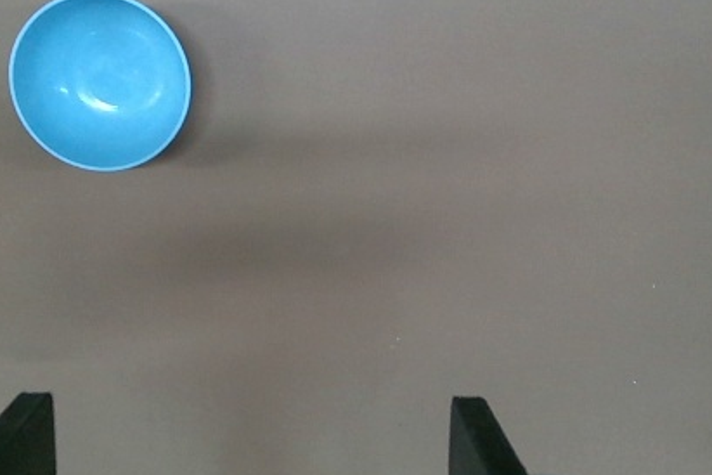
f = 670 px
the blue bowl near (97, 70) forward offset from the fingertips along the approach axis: 380 mm.
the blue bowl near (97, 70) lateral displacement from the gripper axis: Left 150 mm.
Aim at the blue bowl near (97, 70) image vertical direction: Up.
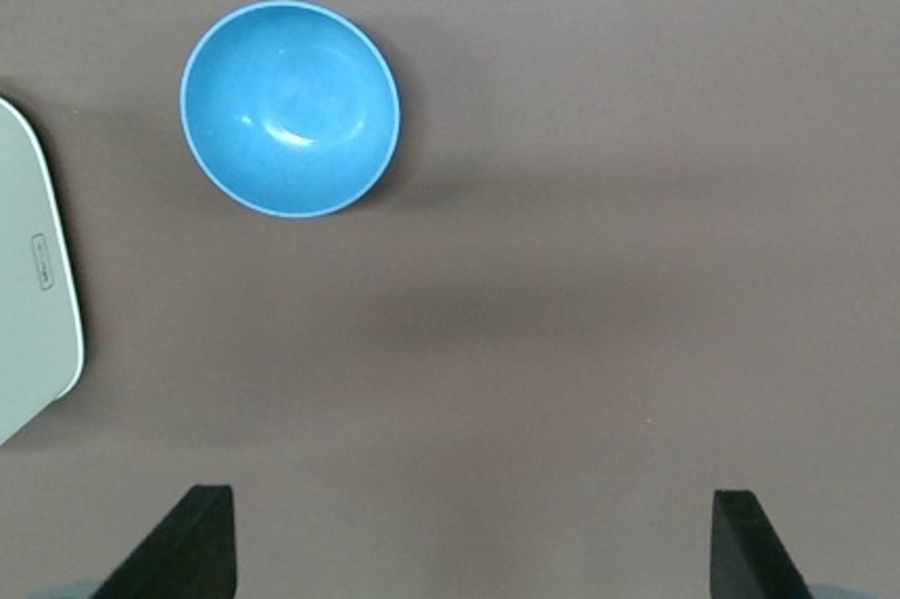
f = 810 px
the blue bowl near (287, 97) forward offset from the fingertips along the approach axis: 379 mm.
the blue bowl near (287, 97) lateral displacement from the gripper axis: Left 150 mm.
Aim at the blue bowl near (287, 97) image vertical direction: Up.
